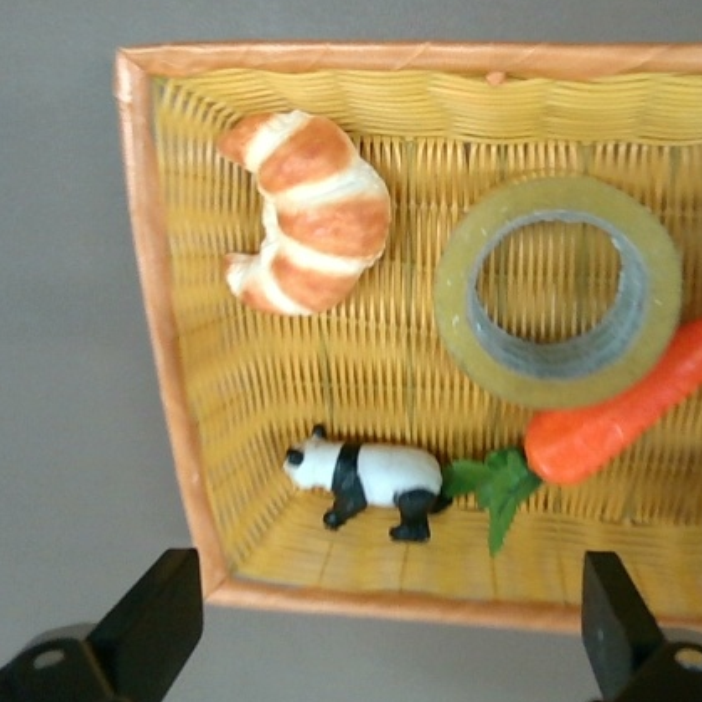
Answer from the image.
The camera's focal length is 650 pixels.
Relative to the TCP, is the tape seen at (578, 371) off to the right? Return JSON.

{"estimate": true}

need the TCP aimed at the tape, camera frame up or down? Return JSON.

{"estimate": "up"}

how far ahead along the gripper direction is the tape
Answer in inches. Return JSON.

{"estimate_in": 6.1}

